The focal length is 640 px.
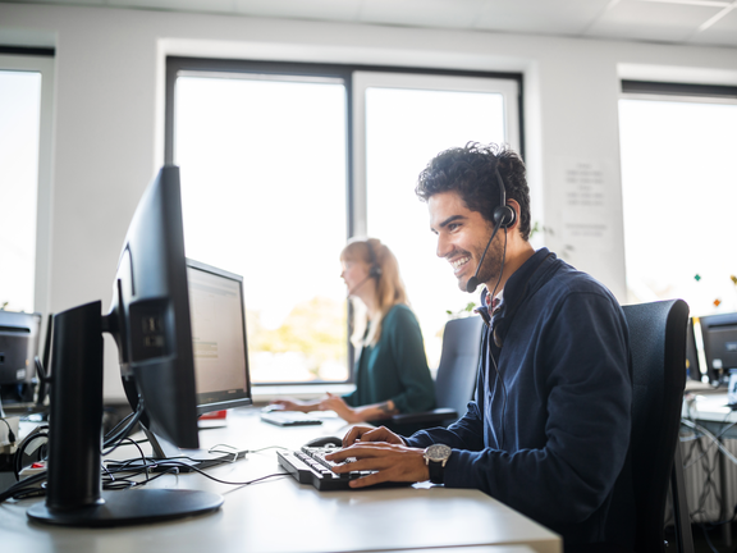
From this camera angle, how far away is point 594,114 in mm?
3580

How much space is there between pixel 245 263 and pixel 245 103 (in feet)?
3.00

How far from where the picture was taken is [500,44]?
3.58 metres

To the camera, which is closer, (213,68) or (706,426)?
(706,426)

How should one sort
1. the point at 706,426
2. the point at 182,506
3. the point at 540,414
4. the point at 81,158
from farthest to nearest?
the point at 81,158
the point at 706,426
the point at 540,414
the point at 182,506

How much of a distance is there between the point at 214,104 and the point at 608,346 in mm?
3069

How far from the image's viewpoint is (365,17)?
3.44 meters

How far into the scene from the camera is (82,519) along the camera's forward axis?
0.83 m

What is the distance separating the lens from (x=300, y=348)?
3.47 metres

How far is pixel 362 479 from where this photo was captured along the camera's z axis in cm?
100

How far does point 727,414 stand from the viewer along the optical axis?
98.1 inches

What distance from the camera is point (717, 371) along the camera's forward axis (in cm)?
273

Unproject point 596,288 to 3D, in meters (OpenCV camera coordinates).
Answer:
(0.40, 0.02, 1.11)

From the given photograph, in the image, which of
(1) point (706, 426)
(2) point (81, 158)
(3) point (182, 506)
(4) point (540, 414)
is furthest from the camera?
(2) point (81, 158)

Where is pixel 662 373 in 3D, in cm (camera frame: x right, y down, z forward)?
(52, 17, 111)

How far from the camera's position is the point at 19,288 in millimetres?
3395

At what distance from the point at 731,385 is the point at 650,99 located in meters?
2.07

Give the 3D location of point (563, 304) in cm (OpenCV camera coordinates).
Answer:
(34, 5, 110)

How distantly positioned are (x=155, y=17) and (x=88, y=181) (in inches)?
36.2

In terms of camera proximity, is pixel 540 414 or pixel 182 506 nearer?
pixel 182 506

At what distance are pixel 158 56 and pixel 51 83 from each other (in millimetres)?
637

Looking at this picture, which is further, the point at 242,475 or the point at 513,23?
the point at 513,23

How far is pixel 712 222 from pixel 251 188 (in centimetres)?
277
